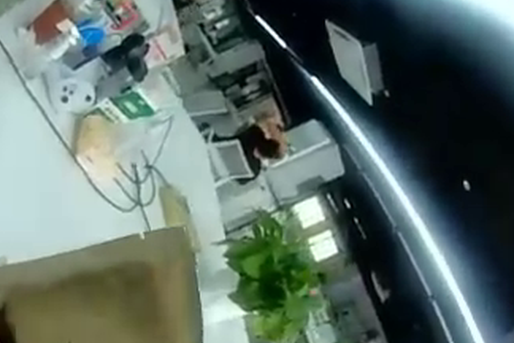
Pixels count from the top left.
Am I right that the plant at (278, 288) is wider than 40cm?

No.

